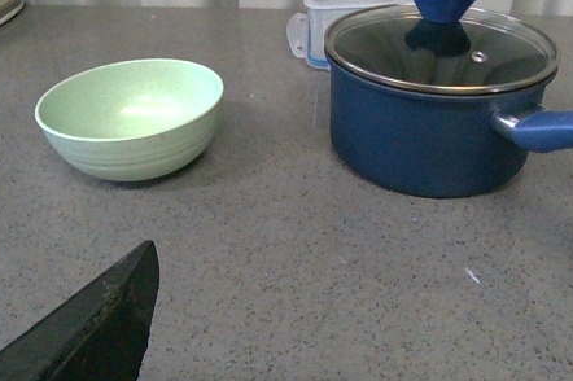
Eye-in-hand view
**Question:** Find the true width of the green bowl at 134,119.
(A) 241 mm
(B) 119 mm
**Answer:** (B) 119 mm

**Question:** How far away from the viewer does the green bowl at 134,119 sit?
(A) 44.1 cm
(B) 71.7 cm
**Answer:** (A) 44.1 cm

